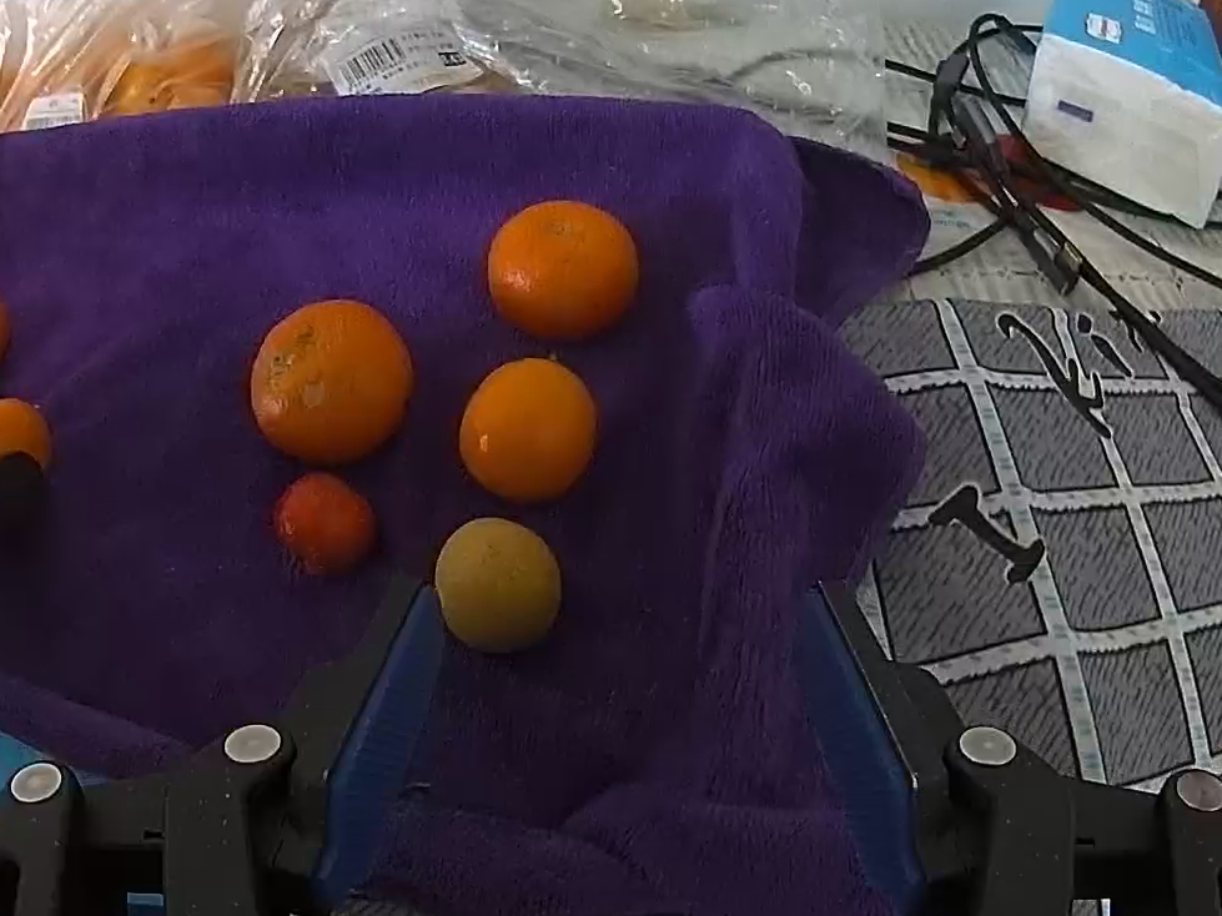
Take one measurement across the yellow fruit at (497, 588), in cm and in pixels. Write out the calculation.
Physical span ≈ 2.7 cm
Edges: (497, 518), (497, 652)
Span in pixels = 652 - 518 = 134 px
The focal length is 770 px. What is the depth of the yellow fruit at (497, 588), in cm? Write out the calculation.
Distance = focal length * physical span / span in pixels = 770 * 2.7 / 134 = 15.5 cm
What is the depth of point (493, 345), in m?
0.207
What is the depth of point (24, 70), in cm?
27.0
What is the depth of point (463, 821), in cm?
11.2
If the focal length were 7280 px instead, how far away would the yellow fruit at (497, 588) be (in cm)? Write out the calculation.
Distance = focal length * physical span / span in pixels = 7280 * 2.7 / 134 = 146.7 cm
